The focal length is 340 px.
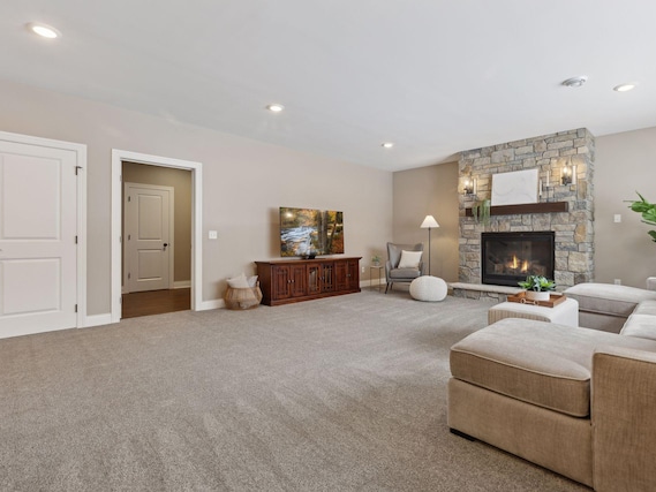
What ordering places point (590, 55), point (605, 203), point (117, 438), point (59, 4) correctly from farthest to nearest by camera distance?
point (605, 203), point (590, 55), point (59, 4), point (117, 438)

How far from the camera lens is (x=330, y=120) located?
14.8ft

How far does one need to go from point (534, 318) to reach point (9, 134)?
5.16 m

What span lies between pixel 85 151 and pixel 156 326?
2114 mm

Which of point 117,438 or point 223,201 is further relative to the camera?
point 223,201

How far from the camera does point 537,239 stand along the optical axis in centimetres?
524

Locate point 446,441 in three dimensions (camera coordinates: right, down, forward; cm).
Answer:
(58, 95, 165)

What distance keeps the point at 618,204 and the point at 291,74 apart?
494 centimetres

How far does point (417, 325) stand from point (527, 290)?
1.18 metres

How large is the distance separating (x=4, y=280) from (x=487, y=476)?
176 inches

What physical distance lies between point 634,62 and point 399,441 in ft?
12.2

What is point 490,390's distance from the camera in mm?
1577

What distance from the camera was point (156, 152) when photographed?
14.7ft

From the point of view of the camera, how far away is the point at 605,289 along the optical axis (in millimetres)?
3495

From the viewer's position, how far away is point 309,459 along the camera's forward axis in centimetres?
155

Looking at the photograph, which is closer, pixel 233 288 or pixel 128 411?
pixel 128 411

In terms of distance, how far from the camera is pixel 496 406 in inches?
60.7

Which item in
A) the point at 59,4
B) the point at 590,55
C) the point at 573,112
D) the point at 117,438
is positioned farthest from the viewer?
the point at 573,112

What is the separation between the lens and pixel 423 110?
4.10m

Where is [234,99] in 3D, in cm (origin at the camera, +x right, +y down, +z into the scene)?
(-103, -163, 387)

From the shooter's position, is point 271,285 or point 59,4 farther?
point 271,285

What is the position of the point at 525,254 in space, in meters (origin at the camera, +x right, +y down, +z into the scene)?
(3.17, 0.13, 5.40)

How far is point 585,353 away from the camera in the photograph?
154cm
